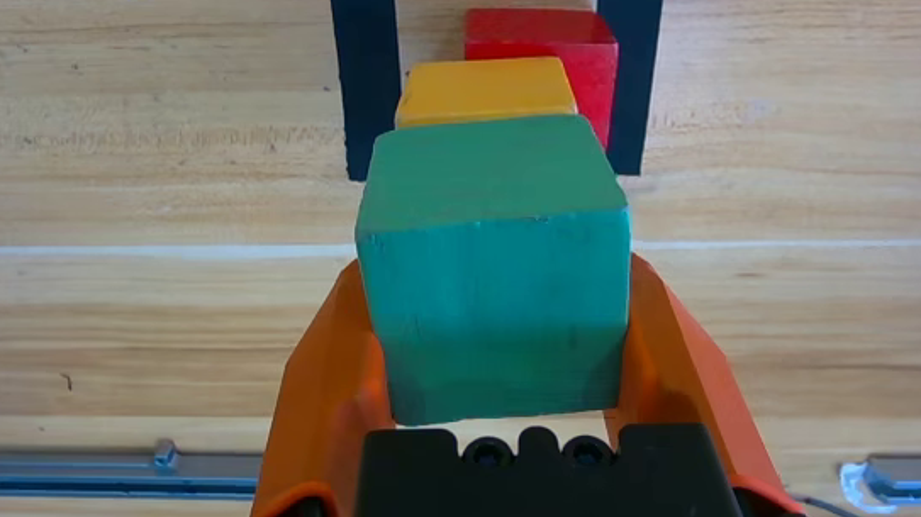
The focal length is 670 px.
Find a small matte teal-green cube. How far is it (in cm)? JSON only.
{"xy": [496, 265], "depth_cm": 10.5}
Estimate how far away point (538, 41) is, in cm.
17.2
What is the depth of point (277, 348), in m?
0.279
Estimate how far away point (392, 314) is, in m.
0.109
